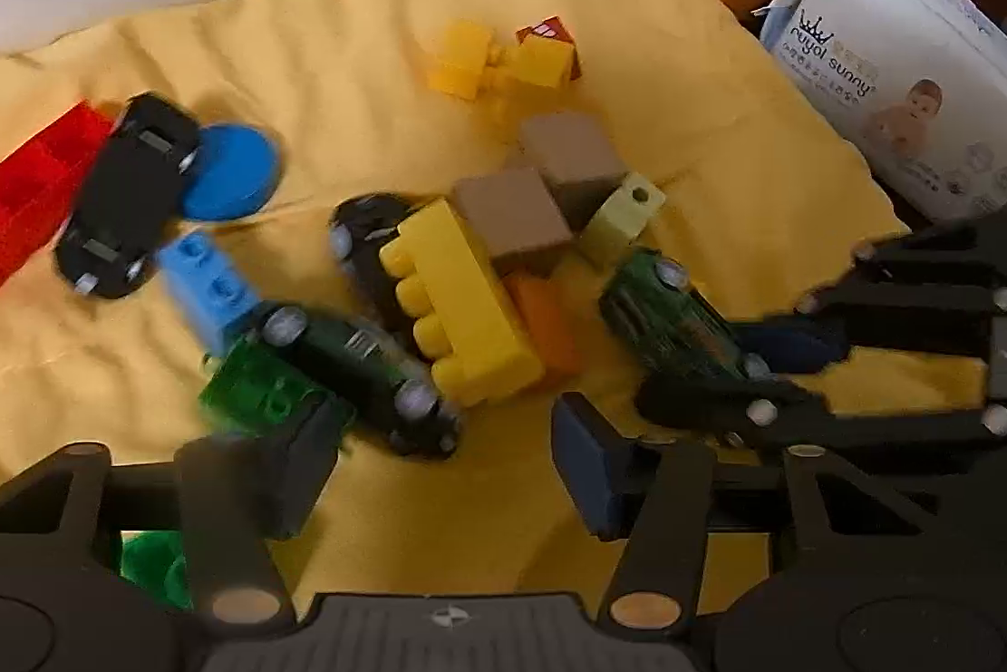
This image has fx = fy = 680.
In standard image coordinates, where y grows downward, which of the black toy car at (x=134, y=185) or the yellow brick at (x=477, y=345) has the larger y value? the yellow brick
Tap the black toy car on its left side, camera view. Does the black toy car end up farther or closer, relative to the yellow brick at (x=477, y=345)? closer
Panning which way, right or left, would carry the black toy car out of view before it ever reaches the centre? right
